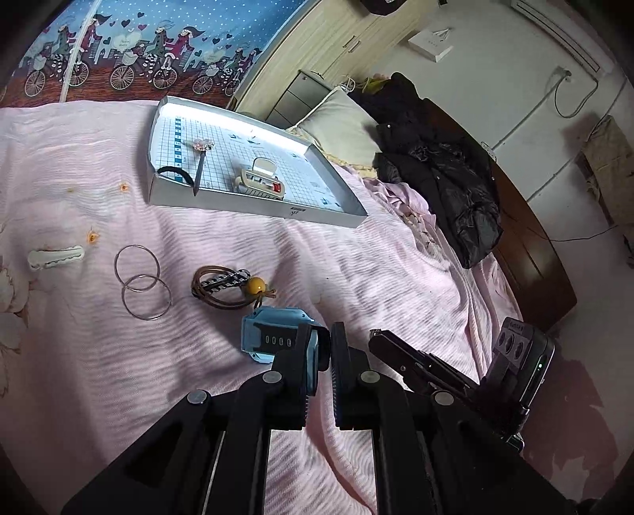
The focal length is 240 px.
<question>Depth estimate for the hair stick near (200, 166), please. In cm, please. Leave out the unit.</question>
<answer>23.5</answer>
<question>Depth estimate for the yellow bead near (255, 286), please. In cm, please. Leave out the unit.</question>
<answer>21.8</answer>
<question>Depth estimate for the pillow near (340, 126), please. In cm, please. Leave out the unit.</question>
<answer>77.0</answer>
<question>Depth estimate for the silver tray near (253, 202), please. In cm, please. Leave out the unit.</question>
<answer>26.2</answer>
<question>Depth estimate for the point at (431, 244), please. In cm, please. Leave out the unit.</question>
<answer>58.8</answer>
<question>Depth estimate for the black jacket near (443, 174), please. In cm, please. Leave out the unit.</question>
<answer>77.7</answer>
